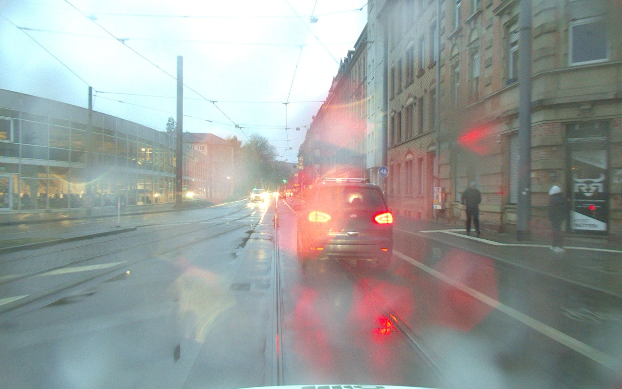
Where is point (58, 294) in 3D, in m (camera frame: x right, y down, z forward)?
(-3.68, 1.41, 7.49)

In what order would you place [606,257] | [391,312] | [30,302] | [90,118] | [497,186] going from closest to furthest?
[30,302] < [391,312] < [606,257] < [497,186] < [90,118]

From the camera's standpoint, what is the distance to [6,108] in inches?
1247

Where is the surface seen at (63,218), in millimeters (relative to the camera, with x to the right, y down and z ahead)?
(-14352, 1460, 29781)

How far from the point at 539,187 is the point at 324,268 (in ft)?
30.9

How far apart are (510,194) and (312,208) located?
435 inches

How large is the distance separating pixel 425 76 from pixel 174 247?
19.6 m

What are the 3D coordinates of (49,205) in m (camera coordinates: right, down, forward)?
(-17.70, 0.86, 34.69)

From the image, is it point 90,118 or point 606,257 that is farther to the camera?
point 90,118

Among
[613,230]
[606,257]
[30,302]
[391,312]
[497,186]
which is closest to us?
[30,302]

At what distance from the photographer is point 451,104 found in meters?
24.7

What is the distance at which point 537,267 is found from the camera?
35.3ft

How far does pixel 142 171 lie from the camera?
47686mm

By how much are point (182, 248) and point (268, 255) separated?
4.91 m

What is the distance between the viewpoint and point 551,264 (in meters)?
11.3

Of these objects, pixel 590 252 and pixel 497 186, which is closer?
pixel 590 252

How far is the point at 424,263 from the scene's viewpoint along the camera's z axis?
11.5 metres

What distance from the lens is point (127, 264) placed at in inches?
411

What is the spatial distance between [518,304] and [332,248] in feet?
11.0

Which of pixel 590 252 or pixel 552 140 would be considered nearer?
pixel 590 252

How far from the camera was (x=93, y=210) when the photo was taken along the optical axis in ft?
111

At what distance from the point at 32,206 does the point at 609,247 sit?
33.2 m

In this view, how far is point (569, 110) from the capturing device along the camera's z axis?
1541 centimetres
